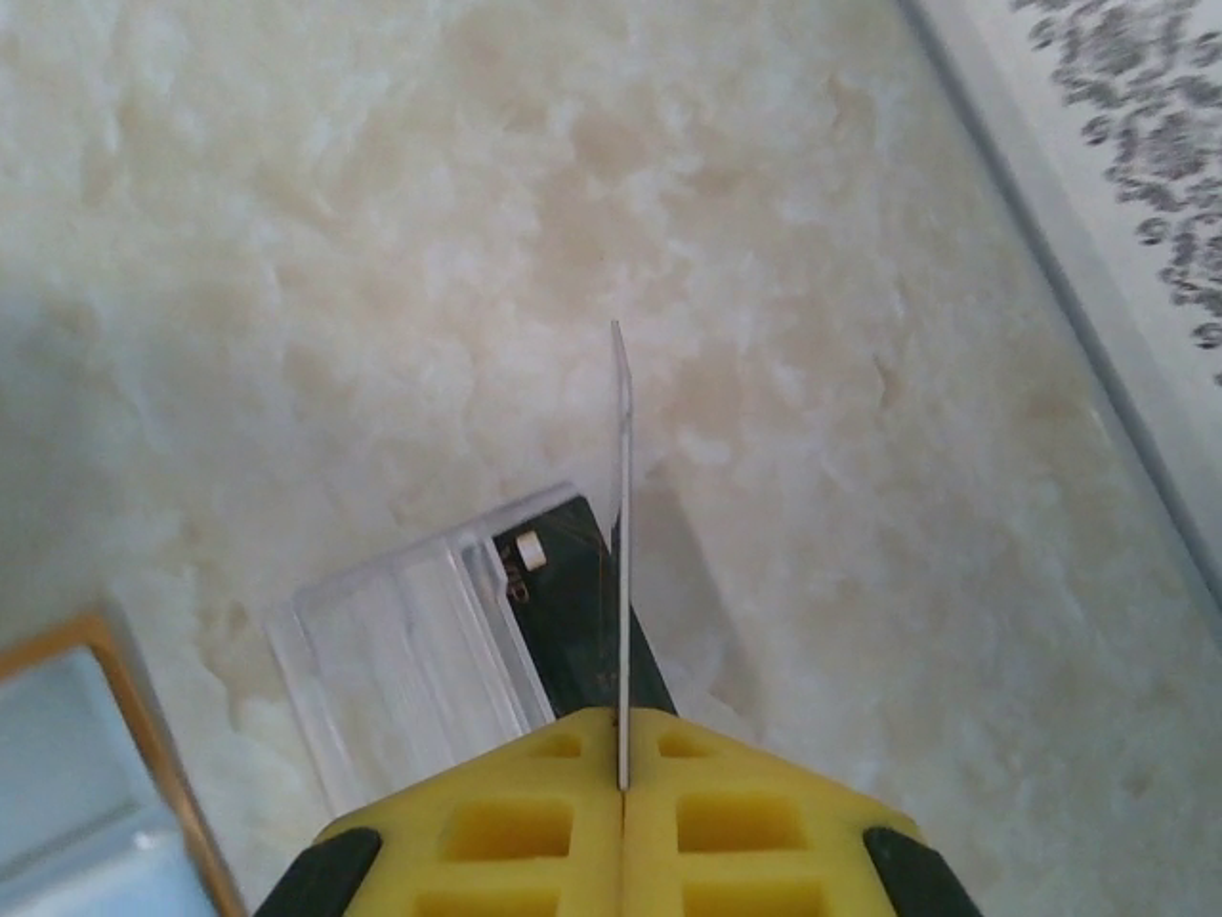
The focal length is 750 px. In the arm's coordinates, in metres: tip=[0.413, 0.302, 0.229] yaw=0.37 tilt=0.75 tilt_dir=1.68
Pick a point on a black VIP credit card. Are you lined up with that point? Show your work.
Black VIP credit card: pixel (558, 562)
Going straight down, the gripper lands at: (482, 699)
Offset right in the image ~ 0.020 m
Offset up in the image ~ 0.047 m
Image right, in the arm's axes = (cos(yaw), sin(yaw)) = (cos(0.37), sin(0.37)) = (0.932, 0.362)
Image up, in the arm's axes = (-sin(yaw), cos(yaw)) = (-0.362, 0.932)
Move = offset right * image right + offset up * image up = 0.020 * (0.932, 0.362) + 0.047 * (-0.362, 0.932) = (0.002, 0.051) m
Target = tip + move = (0.413, 0.302) + (0.002, 0.051) = (0.415, 0.353) m
Length of the move = sqrt(0.002**2 + 0.051**2) = 0.051 m
Lined up (within 0.02 m)? 0.051 >= 0.02, so no
